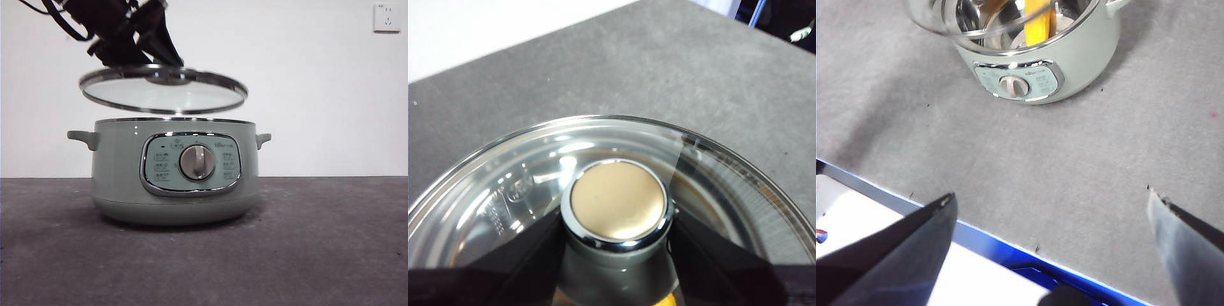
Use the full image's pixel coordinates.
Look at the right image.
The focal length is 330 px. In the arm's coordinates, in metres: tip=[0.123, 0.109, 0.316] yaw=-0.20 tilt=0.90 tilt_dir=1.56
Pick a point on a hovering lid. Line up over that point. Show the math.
Hovering lid: at (965, 7)
Where the gripper would land: (1119, 290)
Gap right in the picture ≈ -0.184 m
Gap up in the picture ≈ 0.369 m
Picture right, in the arm's axes = (cos(yaw), sin(yaw)) = (cos(-0.20), sin(-0.20)) = (0.980, -0.199)
Picture up, in the arm's axes = (-sin(yaw), cos(yaw)) = (0.199, 0.980)
Move = gap right · picture right + gap up · picture up = -0.184 · (0.980, -0.199) + 0.369 · (0.199, 0.980) = (-0.107, 0.398) m
New position = tip + move = (0.123, 0.109) + (-0.107, 0.398) = (0.016, 0.507) m
Distance to move = √((-0.107)² + 0.398²) = 0.412 m
Lined up before moving (within 0.02 m)? 0.412 ≥ 0.02, so no
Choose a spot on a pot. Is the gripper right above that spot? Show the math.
Pot: at (1067, 56)
Where the gripper would land: (1119, 290)
Gap right in the picture ≈ -0.035 m
Gap up in the picture ≈ 0.259 m
Picture right, in the arm's axes = (cos(yaw), sin(yaw)) = (cos(-0.20), sin(-0.20)) = (0.980, -0.199)
Picture up, in the arm's axes = (-sin(yaw), cos(yaw)) = (0.199, 0.980)
Move = gap right · picture right + gap up · picture up = -0.035 · (0.980, -0.199) + 0.259 · (0.199, 0.980) = (0.017, 0.261) m
New position = tip + move = (0.123, 0.109) + (0.017, 0.261) = (0.140, 0.370) m
Distance to move = √(0.017² + 0.261²) = 0.262 m
Lined up (within 0.02 m)? 0.262 ≥ 0.02, so no
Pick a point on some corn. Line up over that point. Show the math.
Corn: at (1035, 8)
Where the gripper would land: (1119, 290)
Gap right in the picture ≈ -0.085 m
Gap up in the picture ≈ 0.369 m
Picture right, in the arm's axes = (cos(yaw), sin(yaw)) = (cos(-0.20), sin(-0.20)) = (0.980, -0.199)
Picture up, in the arm's axes = (-sin(yaw), cos(yaw)) = (0.199, 0.980)
Move = gap right · picture right + gap up · picture up = -0.085 · (0.980, -0.199) + 0.369 · (0.199, 0.980) = (-0.010, 0.379) m
New position = tip + move = (0.123, 0.109) + (-0.010, 0.379) = (0.113, 0.488) m
Distance to move = √((-0.010)² + 0.379²) = 0.379 m
Lined up before moving (within 0.02 m)? 0.379 ≥ 0.02, so no
